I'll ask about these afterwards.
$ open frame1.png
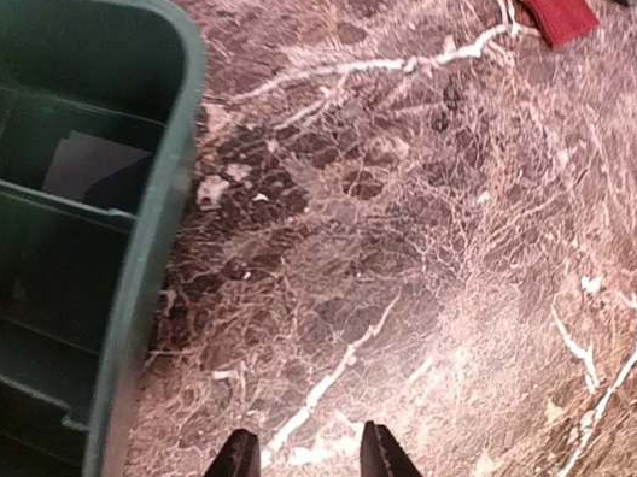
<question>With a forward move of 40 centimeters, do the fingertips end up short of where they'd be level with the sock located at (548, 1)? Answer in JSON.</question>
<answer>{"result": false}</answer>
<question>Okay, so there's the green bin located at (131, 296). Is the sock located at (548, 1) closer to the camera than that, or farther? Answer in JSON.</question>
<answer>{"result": "farther"}</answer>
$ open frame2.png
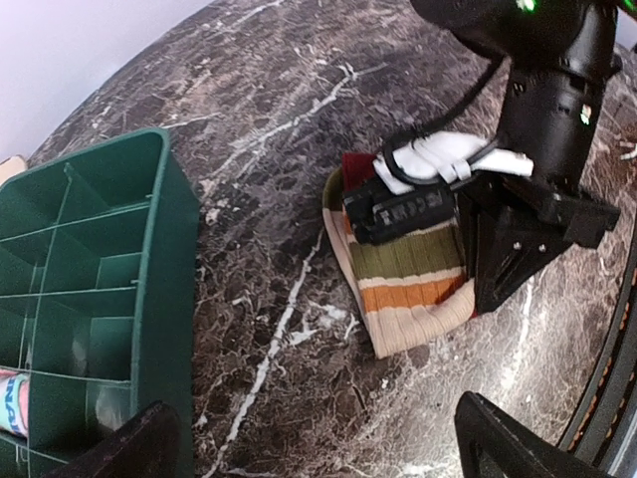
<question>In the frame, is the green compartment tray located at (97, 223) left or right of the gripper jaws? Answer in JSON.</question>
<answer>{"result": "left"}</answer>
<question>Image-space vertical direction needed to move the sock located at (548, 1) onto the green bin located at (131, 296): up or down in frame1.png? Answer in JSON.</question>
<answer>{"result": "down"}</answer>
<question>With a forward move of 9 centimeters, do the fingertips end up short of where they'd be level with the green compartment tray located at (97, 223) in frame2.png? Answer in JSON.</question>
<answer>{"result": true}</answer>
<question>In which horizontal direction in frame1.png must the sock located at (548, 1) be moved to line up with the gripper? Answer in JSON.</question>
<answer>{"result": "left"}</answer>
